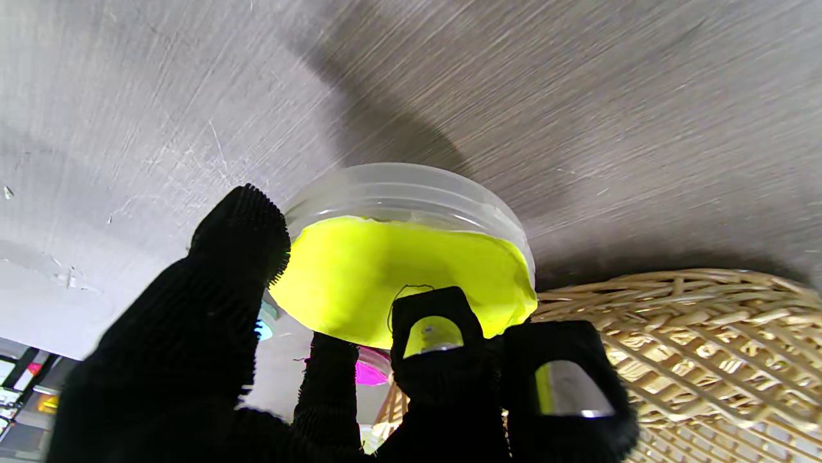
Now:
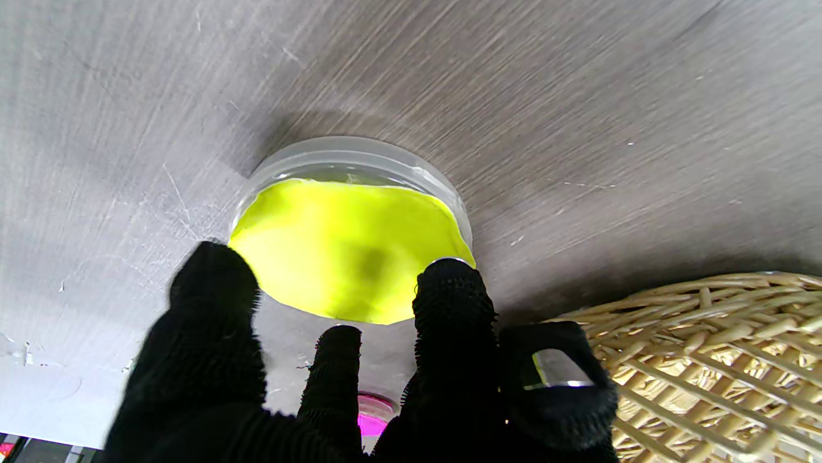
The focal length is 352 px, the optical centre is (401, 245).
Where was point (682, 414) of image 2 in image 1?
[633, 380]
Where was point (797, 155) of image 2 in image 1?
[770, 165]
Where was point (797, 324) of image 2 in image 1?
[750, 316]
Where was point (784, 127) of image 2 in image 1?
[758, 137]
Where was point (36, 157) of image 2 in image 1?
[102, 104]
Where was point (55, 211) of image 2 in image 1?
[112, 152]
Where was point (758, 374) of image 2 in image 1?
[705, 355]
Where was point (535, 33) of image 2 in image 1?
[537, 36]
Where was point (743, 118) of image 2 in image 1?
[721, 126]
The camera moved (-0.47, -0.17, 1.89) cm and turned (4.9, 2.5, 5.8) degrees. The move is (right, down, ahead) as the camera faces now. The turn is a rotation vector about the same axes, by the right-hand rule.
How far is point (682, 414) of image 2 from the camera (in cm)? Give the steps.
In image 1: (633, 380)
Lens distortion: small
Corrected for the turn = (633, 380) rotated by (-4.9, -2.5, -5.8) degrees = (633, 387)
Disparity in x = 633 - 682 = -49 px
Pixels from centre = 633 - 401 = 232 px
Depth = (focal length * move right - pixels from centre * move ahead) / disparity = (352 * (-0.47) - 232 * 1.89) / (-49) = (-165.44 - 438.48) / (-49) = -603.92 / (-49) = 12.3 cm
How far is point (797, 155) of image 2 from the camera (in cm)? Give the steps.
In image 1: (770, 165)
Lens distortion: too large to triangulate
Depth ≈ 10.3 cm
